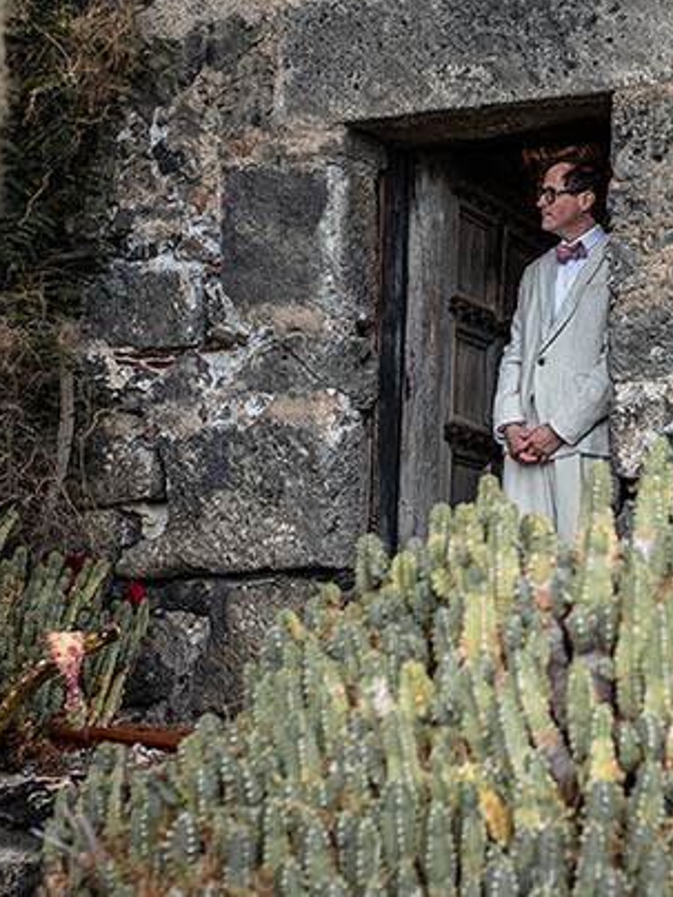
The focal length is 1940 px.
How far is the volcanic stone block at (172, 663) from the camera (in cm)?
527.0
